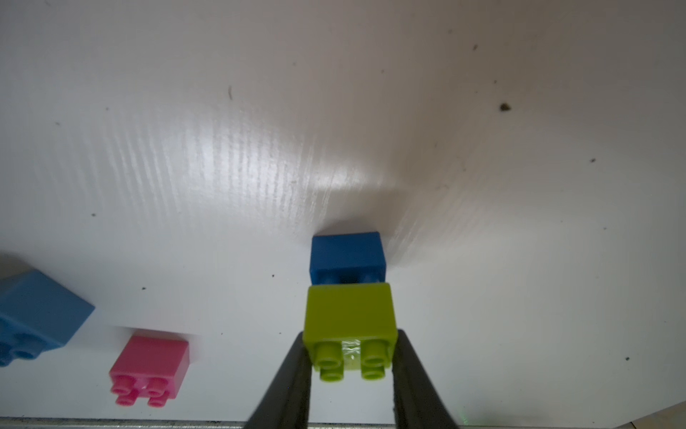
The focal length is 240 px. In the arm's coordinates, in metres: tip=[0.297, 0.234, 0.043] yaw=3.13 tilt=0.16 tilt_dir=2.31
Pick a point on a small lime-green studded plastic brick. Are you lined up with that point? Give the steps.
Small lime-green studded plastic brick: at (348, 315)
Where the gripper would land: (348, 348)
Offset right in the image: about 0.001 m
Offset up in the image: about 0.020 m
Image right, in the arm's axes = (cos(yaw), sin(yaw)) = (cos(3.13), sin(3.13)) = (-1.000, 0.012)
Image up, in the arm's axes = (-sin(yaw), cos(yaw)) = (-0.012, -1.000)
Move = offset right * image right + offset up * image up = 0.001 * (-1.000, 0.012) + 0.020 * (-0.012, -1.000) = (-0.001, -0.020) m
New position = tip + move = (0.297, 0.234) + (-0.001, -0.020) = (0.296, 0.214) m
Distance to move = sqrt((-0.001)^2 + (-0.020)^2) = 0.02002 m
Lined up (within 0.02 m)? 0.02002 >= 0.02, so no
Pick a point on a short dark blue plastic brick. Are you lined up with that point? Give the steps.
Short dark blue plastic brick: at (347, 256)
Where the gripper would land: (348, 348)
Offset right in the image: about 0.003 m
Offset up in the image: about 0.022 m
Image right, in the arm's axes = (cos(yaw), sin(yaw)) = (cos(3.13), sin(3.13)) = (-1.000, 0.012)
Image up, in the arm's axes = (-sin(yaw), cos(yaw)) = (-0.012, -1.000)
Move = offset right * image right + offset up * image up = 0.003 * (-1.000, 0.012) + 0.022 * (-0.012, -1.000) = (-0.003, -0.022) m
New position = tip + move = (0.297, 0.234) + (-0.003, -0.022) = (0.294, 0.212) m
Distance to move = sqrt((-0.003)^2 + (-0.022)^2) = 0.022 m
Lined up (within 0.02 m)? 0.022 >= 0.02, so no
